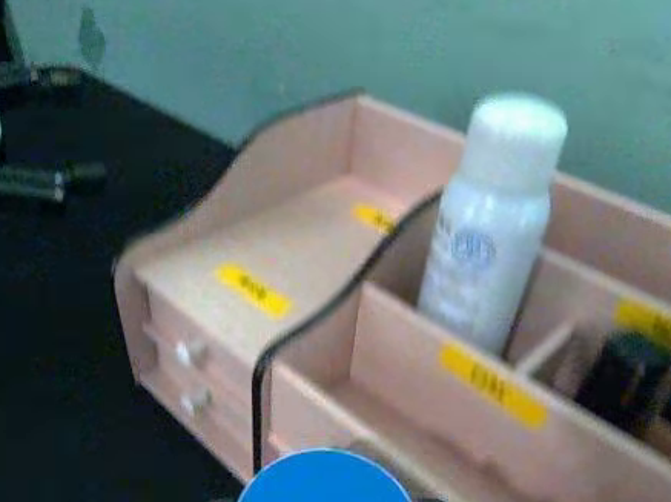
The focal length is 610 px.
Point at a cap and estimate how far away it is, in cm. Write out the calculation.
Position in the image: (518, 131)
Endpoints: (503, 188), (527, 95)
Span in the image = √((527 - 503)² + (188 - 95)²) = 96 px
Actual span ≈ 3.7 cm
Depth = focal length · actual span / span in the image = 610 · 3.7 / 96 = 23.5 cm
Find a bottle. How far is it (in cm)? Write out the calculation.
Position in the image: (493, 215)
Endpoints: (454, 332), (533, 96)
Span in the image = √((533 - 454)² + (332 - 96)²) = 249 px
Actual span ≈ 10.0 cm
Depth = focal length · actual span / span in the image = 610 · 10.0 / 249 = 24.5 cm
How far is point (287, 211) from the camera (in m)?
0.373
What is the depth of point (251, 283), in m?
0.317
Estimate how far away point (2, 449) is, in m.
0.333
